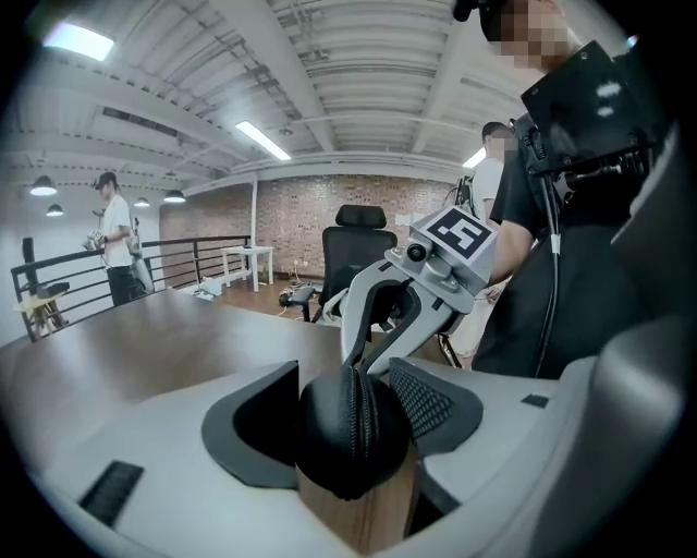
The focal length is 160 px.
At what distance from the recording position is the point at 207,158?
2.628 metres

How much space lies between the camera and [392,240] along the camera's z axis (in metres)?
1.121

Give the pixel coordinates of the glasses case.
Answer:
(326, 443)

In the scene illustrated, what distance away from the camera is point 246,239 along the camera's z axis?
144.96 inches

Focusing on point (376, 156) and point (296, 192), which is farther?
point (296, 192)

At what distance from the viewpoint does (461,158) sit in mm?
2766

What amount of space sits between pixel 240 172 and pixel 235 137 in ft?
4.736

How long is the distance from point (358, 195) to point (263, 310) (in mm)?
2906

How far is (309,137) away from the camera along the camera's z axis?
8.904ft

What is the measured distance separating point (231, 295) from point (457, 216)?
3171 mm

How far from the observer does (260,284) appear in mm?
3166

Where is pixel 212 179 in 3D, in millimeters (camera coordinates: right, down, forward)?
(-3725, -2655, 3574)

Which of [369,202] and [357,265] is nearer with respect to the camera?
[357,265]

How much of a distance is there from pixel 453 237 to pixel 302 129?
3541mm

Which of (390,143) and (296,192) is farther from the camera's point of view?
(296,192)

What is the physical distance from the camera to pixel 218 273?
3.269m

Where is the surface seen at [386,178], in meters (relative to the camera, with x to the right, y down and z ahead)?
(0.912, -2.036, 3.216)

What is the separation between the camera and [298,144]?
294.8 cm
